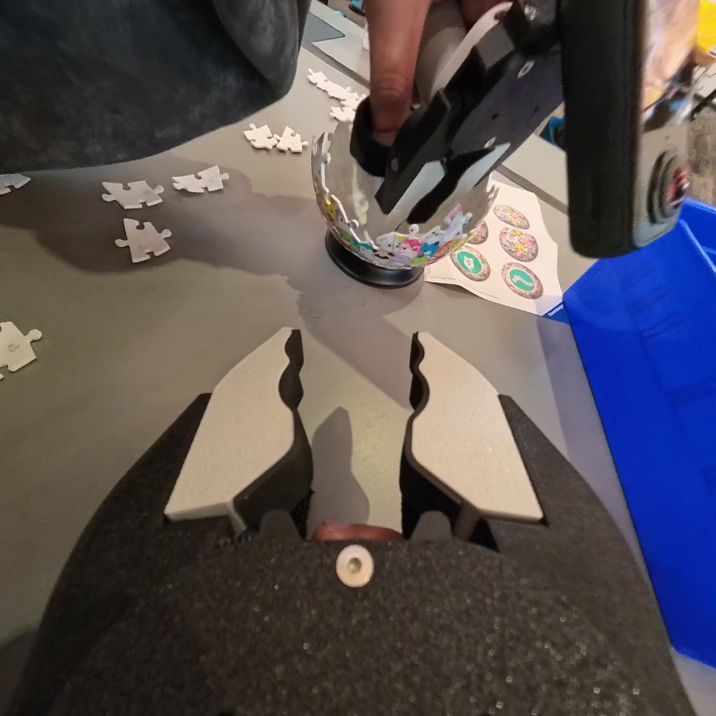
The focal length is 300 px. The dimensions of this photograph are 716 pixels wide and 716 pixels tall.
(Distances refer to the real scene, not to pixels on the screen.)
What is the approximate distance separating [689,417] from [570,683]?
0.219 meters

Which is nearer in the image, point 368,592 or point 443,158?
point 368,592

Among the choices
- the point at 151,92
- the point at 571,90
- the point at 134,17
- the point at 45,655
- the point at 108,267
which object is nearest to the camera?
the point at 45,655

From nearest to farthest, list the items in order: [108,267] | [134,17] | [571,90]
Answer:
[571,90] < [134,17] < [108,267]

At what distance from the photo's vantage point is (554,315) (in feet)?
0.932

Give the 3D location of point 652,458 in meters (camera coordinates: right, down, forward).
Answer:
(0.191, 0.065, 0.194)

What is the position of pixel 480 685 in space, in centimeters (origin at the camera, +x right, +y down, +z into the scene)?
(1.6, 4.2, 3.8)

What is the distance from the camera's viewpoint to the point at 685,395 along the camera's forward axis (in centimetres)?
18.2

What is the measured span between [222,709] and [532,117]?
0.231 m

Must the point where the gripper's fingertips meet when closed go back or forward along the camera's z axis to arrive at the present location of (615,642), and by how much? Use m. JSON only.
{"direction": "back", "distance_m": 0.098}

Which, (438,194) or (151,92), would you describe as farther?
(438,194)

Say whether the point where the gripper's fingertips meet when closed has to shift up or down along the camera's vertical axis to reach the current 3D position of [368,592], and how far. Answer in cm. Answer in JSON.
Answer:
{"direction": "down", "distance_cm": 4.6}

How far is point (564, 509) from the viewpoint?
2.43 inches

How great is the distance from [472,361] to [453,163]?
0.447 feet

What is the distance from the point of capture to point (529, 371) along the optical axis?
0.800ft

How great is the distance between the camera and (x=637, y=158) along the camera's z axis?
0.103 m

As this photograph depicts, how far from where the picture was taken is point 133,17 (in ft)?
0.438

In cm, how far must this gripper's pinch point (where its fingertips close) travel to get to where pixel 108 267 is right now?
17.9

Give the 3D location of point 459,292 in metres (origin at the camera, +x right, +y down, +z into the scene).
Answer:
(0.090, -0.059, 0.268)

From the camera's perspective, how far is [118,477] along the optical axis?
0.146 m

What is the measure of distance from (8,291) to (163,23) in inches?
6.52

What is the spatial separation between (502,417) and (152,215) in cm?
27.1

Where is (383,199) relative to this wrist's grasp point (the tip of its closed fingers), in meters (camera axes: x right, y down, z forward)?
(0.016, -0.085, 0.037)

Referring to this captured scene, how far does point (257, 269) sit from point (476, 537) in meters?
0.217

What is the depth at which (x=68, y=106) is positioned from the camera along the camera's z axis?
0.544 feet

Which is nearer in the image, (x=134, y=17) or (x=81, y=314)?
(x=134, y=17)

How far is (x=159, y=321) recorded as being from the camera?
188 millimetres
